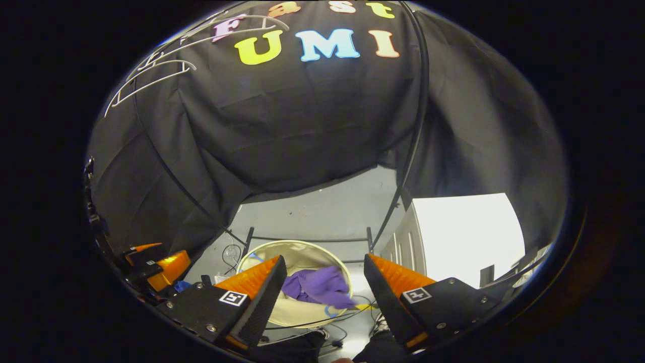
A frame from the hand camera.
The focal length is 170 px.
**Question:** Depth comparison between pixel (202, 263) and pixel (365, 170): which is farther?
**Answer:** I'd go with pixel (365, 170).

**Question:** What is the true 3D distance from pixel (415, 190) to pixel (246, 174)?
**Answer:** Looks like 128.0cm.

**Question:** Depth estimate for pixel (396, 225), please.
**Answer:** Roughly 90.8cm from the viewpoint.

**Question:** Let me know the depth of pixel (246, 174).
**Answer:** The camera is 111.7cm from pixel (246, 174).

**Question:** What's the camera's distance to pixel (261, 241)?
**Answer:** 92.8cm from the camera.

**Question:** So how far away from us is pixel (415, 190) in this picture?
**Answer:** It's roughly 106.4cm from the lens.

